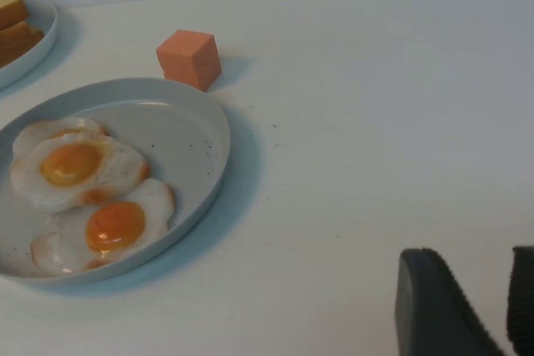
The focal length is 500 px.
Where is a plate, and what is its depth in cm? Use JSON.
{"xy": [157, 114], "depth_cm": 42.3}
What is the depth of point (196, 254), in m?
0.324
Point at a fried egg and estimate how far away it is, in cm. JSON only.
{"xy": [90, 235], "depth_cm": 32.3}
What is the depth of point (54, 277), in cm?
31.1
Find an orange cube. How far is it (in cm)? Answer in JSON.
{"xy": [189, 59], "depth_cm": 42.9}
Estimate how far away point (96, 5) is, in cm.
60.5
